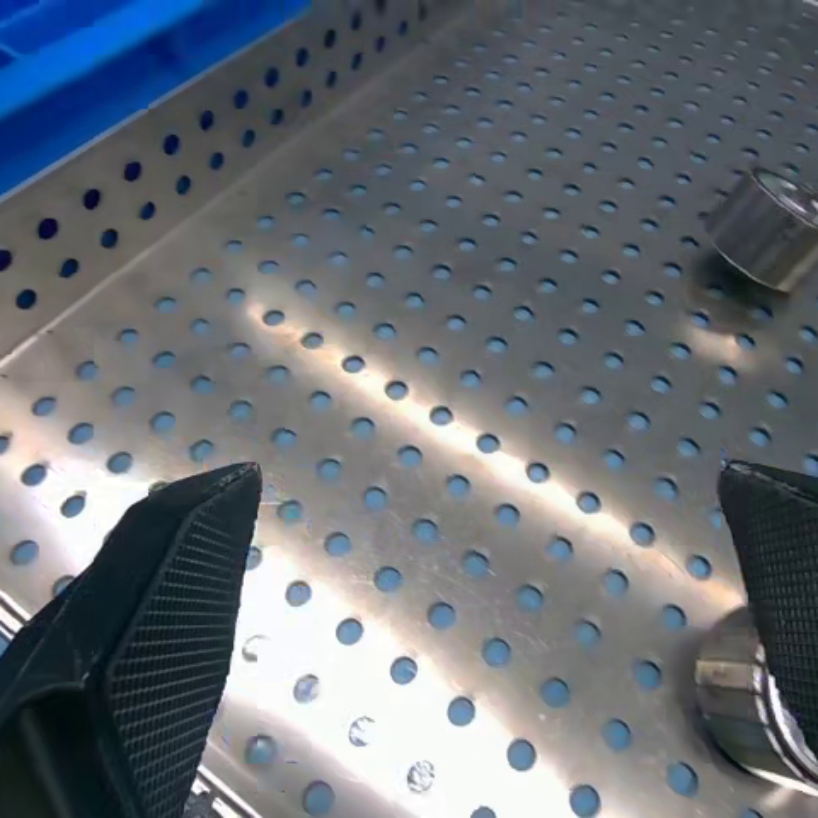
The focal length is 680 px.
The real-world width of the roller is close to 4 cm.
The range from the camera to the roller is 21 cm.
